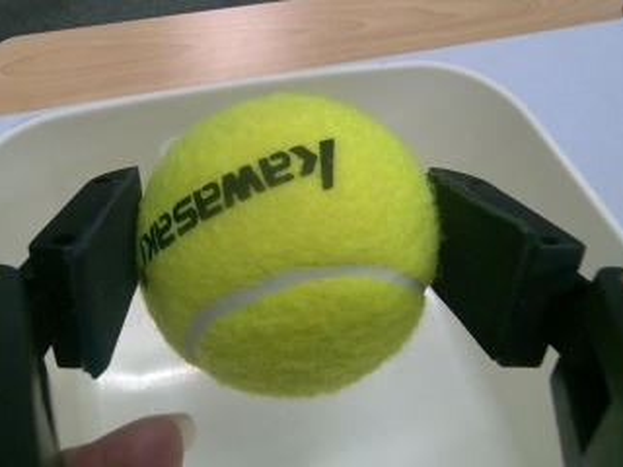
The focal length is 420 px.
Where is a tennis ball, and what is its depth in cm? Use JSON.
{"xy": [285, 242], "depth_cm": 7.8}
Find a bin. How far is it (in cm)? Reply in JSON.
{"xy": [514, 125], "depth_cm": 15.7}
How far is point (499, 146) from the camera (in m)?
0.164
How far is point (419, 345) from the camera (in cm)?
20.4
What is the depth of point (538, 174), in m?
0.153
